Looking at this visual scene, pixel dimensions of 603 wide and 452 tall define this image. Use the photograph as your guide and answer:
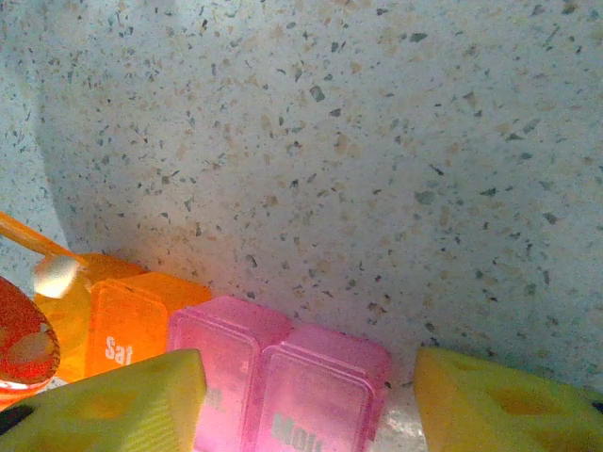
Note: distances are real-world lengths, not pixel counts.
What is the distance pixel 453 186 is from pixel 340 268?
0.118 ft

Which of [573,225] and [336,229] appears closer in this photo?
[573,225]

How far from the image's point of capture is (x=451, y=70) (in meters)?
0.087

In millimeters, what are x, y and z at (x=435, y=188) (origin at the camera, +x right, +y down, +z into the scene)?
(33, -10, 91)

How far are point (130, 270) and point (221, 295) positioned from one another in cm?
3.4

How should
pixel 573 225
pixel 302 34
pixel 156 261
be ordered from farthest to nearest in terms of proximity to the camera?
pixel 156 261
pixel 302 34
pixel 573 225

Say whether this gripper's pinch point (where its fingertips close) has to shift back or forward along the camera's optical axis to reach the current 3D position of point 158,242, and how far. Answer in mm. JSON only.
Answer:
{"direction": "forward", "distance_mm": 34}

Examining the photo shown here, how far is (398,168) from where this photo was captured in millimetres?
94

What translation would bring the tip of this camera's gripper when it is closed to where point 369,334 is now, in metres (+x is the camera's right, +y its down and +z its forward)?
(0.017, -0.006, 0.007)

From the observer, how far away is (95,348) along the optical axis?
0.106m

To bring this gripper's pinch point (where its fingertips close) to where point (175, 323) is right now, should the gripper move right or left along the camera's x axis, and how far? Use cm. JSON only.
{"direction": "left", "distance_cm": 3.5}

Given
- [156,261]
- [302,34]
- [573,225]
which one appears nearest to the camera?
[573,225]

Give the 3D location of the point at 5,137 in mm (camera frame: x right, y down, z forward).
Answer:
(-127, -39, 156)

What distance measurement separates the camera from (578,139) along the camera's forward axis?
7.9 cm

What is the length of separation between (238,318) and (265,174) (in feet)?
0.137

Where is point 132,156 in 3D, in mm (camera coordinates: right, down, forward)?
(-60, -26, 128)

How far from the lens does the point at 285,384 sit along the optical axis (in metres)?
0.087

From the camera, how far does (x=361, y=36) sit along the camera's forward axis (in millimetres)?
95

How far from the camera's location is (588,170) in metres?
0.078

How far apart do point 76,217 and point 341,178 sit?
10.7cm

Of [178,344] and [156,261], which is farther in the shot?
[156,261]

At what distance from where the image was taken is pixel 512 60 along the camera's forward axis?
0.082 meters

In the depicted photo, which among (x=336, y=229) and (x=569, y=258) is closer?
(x=569, y=258)

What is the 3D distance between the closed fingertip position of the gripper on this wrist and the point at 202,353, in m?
0.027

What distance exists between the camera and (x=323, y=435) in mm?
85

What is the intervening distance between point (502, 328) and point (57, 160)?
0.164 m
